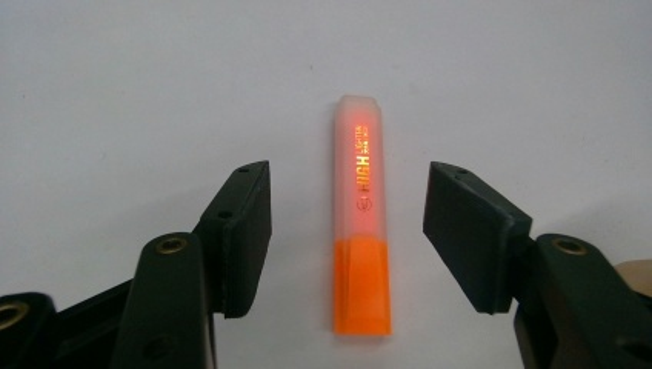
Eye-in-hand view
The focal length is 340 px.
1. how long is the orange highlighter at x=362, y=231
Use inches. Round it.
about 5 inches
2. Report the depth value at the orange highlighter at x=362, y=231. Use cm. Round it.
about 15 centimeters
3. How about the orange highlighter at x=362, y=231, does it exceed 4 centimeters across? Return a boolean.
false
